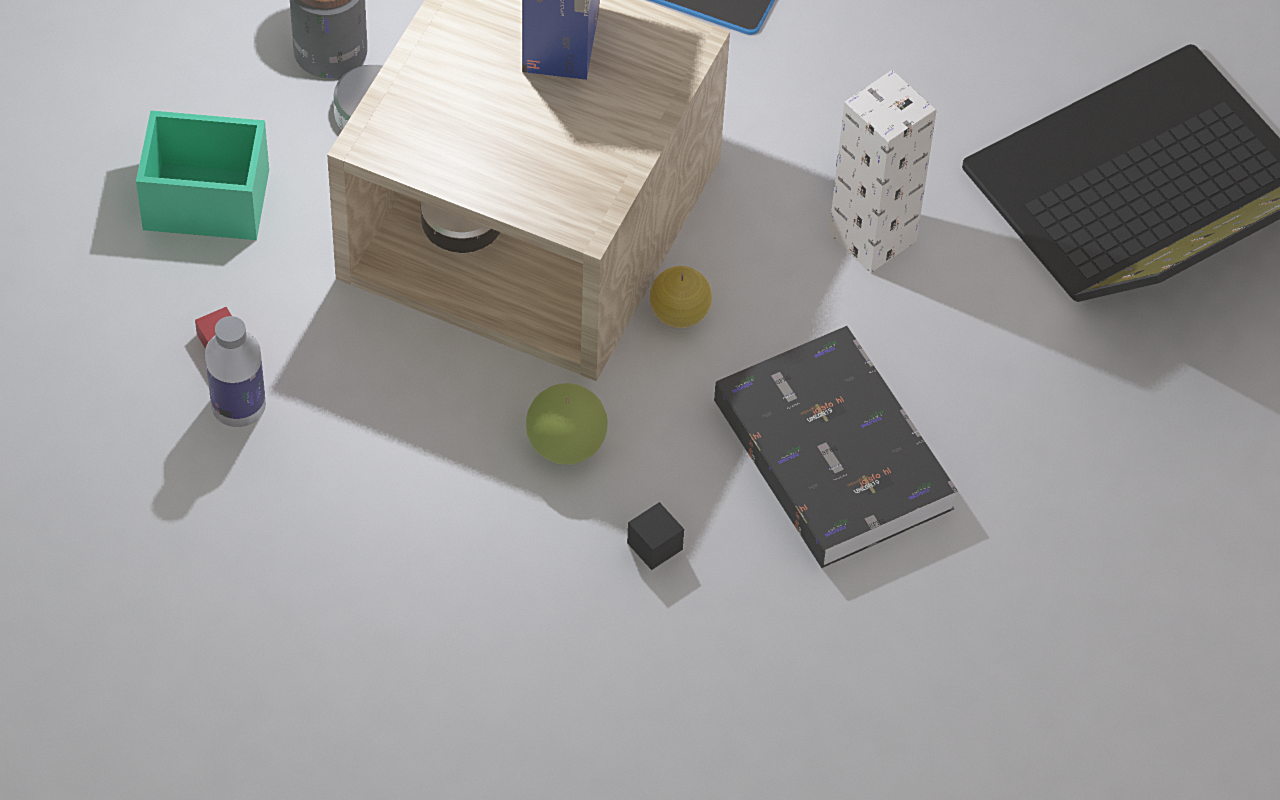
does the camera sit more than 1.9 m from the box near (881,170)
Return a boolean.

True

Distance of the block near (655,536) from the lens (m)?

Around 3.65 m.

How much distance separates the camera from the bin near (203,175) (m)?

Around 3.92 m.

